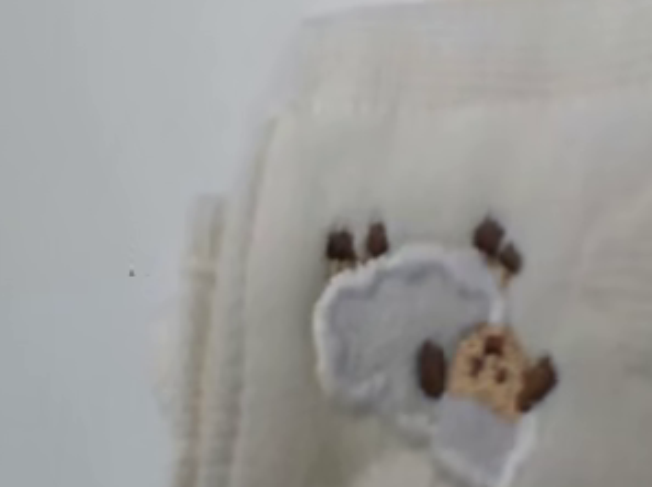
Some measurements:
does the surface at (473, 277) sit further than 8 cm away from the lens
yep

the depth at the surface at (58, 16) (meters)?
Looks like 0.267 m.

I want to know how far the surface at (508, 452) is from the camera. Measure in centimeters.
Close to 14.5 cm.

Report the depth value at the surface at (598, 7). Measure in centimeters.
About 14.1 cm.

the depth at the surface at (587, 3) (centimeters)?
Close to 14.3 cm.

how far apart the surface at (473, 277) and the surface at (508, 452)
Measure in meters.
Around 0.020 m, point to point.

